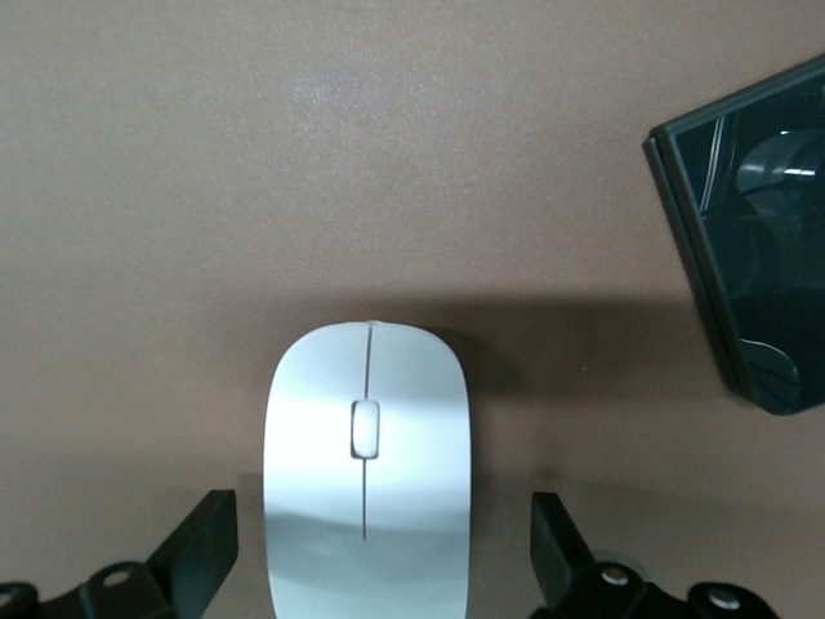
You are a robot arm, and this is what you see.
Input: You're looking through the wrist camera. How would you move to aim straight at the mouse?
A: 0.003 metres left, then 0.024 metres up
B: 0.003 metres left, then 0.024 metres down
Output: A
